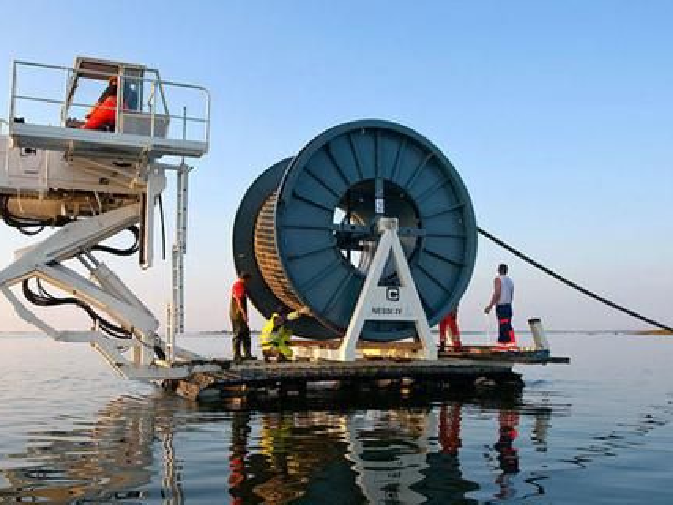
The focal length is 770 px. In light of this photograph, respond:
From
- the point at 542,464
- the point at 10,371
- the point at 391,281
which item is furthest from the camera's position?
the point at 10,371

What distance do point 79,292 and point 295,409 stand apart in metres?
4.09

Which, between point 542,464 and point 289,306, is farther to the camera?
point 289,306

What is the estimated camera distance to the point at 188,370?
39.3 ft

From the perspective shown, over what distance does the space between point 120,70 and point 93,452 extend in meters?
6.84

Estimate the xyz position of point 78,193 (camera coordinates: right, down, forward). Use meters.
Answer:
(-4.50, -1.03, 13.35)

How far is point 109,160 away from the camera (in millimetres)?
12390

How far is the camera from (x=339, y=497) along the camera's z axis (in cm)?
594

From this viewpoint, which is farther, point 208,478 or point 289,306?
point 289,306

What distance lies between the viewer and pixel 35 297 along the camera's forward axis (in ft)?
42.2

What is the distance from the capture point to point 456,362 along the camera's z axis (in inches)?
535

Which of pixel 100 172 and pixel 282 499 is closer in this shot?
pixel 282 499

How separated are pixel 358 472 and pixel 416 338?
25.2ft

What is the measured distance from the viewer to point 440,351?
1614cm

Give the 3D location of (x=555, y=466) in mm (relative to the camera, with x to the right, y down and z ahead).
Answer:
(2084, 2032, 7365)

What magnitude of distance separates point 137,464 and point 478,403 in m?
7.01

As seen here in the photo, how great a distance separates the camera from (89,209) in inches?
547

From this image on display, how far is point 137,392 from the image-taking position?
15798mm

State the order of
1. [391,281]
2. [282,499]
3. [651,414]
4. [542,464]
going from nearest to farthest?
1. [282,499]
2. [542,464]
3. [651,414]
4. [391,281]

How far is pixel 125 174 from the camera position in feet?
41.7

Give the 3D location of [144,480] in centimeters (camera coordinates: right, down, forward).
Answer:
(-164, 194, 655)

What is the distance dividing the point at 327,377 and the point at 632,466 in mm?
6037

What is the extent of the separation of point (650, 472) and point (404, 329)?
759 centimetres
